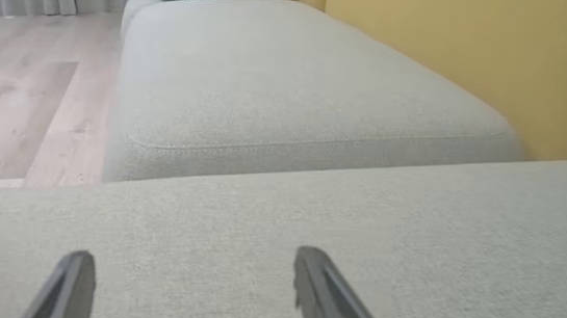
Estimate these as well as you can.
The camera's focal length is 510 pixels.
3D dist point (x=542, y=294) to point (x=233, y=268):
18 cm
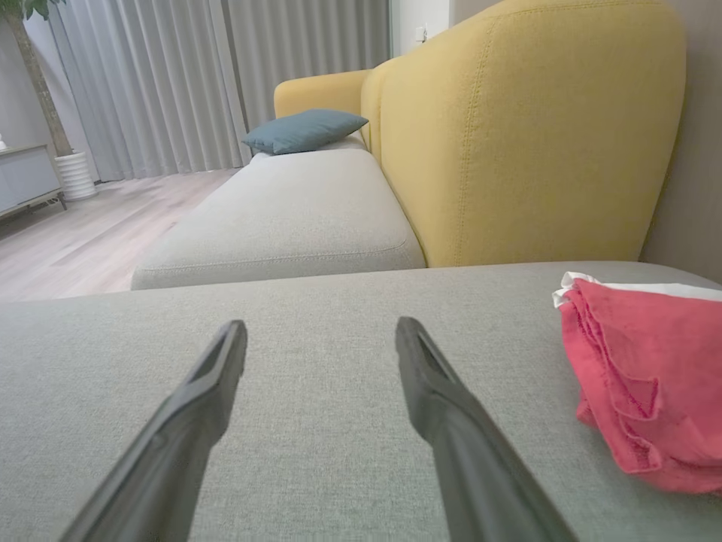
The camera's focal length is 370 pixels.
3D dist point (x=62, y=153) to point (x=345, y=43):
258 cm
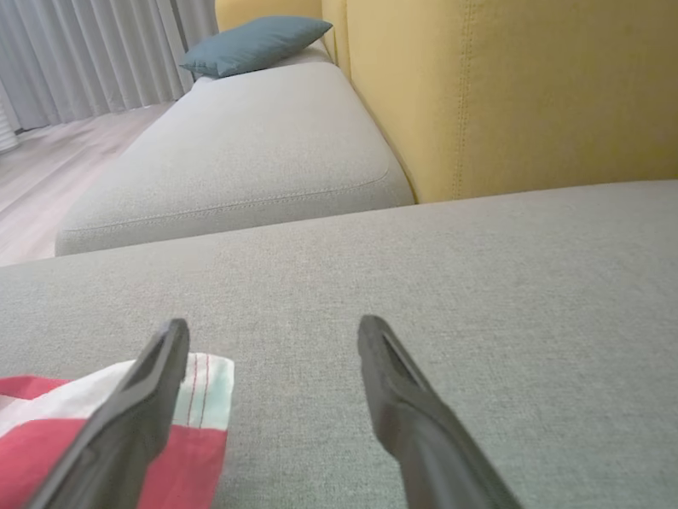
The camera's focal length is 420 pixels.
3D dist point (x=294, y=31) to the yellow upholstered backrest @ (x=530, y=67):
133 cm
